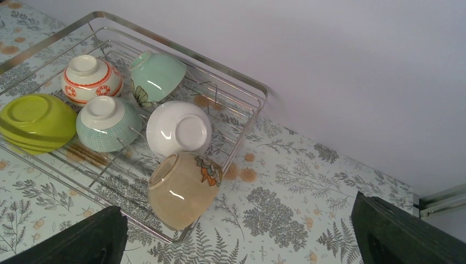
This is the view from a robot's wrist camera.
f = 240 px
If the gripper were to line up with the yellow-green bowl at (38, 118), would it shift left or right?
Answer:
The answer is left.
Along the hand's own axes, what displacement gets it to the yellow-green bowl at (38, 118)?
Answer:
It's 32.3cm left, 6.6cm down and 26.8cm forward.
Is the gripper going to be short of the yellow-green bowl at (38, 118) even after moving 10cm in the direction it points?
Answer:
Yes.
